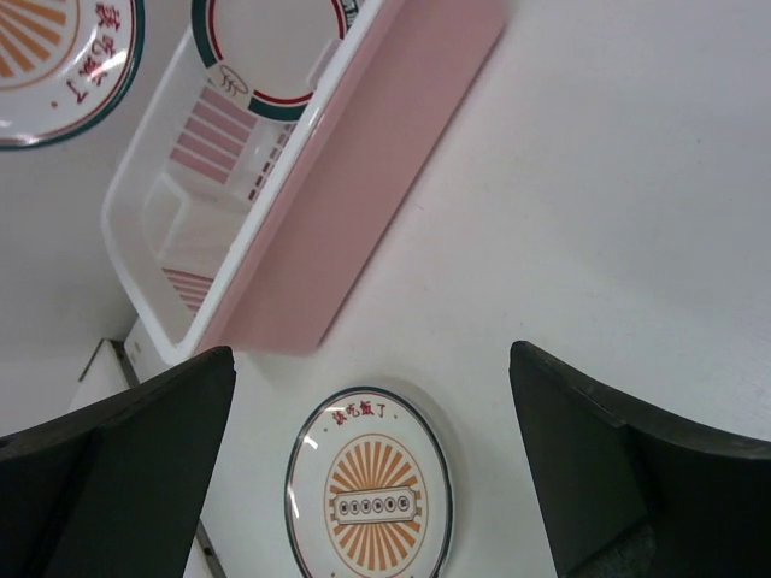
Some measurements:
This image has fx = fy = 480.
Would the part of the teal-rimmed plate at (263, 51) survive a crop that discards the right half of the image? yes
Would tapping the teal-rimmed plate at (263, 51) from the right move it closer to the middle of the image? no
